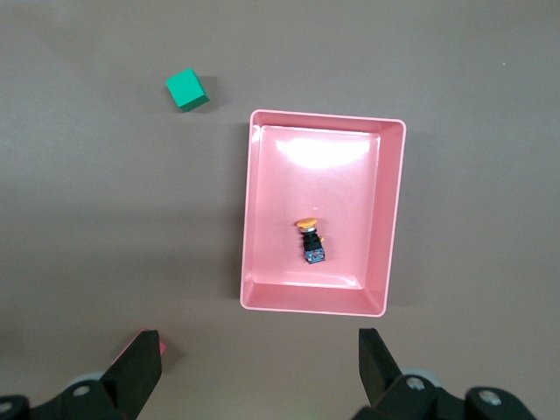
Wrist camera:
<question>What's the straight distance from the pink tray located at (329, 168) over to the green cube located at (185, 87) in centimetres? Leave out the unit.</question>
<answer>28</answer>
<question>How wide does the hand have to open to take the green cube in centimetres? Leave out the unit.</question>
<answer>5</answer>
